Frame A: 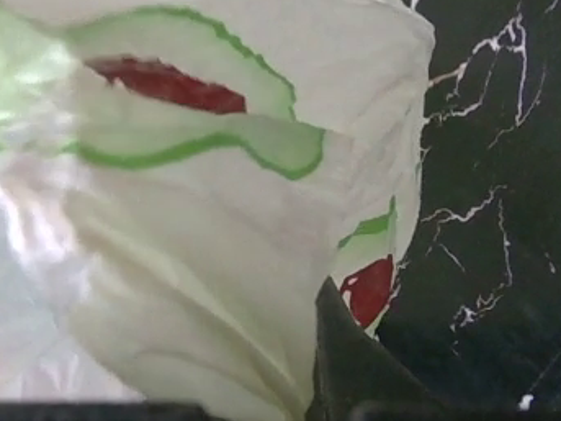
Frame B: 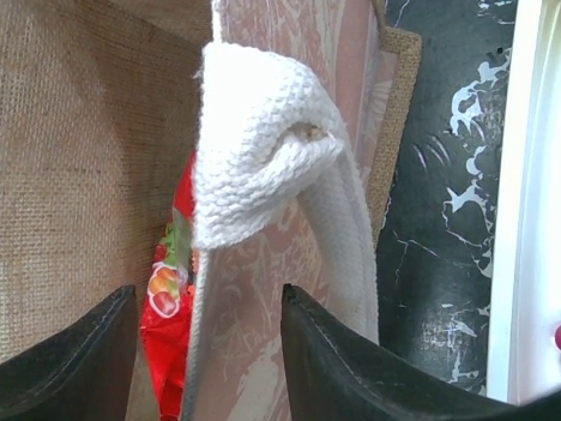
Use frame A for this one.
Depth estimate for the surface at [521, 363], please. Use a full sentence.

The surface at [521, 363] appears at a camera distance of 30.1 cm.

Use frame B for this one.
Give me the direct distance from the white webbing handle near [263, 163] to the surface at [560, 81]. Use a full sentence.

The distance of the white webbing handle near [263, 163] from the surface at [560, 81] is about 24.1 cm.

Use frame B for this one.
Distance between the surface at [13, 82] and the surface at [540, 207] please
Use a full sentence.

The distance separating the surface at [13, 82] and the surface at [540, 207] is roughly 26.7 cm.

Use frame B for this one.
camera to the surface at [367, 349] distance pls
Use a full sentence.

The camera sees the surface at [367, 349] at a depth of 9.7 cm.

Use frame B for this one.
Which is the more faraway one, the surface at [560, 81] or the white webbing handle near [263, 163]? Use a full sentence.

When the surface at [560, 81] and the white webbing handle near [263, 163] are compared by camera distance, the farther is the surface at [560, 81].

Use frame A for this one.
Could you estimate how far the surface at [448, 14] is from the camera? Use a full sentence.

The distance from the camera to the surface at [448, 14] is 28.0 cm.

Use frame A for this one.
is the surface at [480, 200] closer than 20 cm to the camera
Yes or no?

No.

